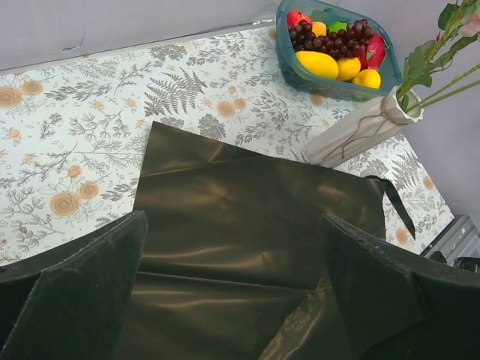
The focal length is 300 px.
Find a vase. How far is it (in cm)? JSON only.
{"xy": [379, 119], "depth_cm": 50.7}
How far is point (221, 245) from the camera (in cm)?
53.5
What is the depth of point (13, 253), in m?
0.416
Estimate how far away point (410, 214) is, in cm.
76.1
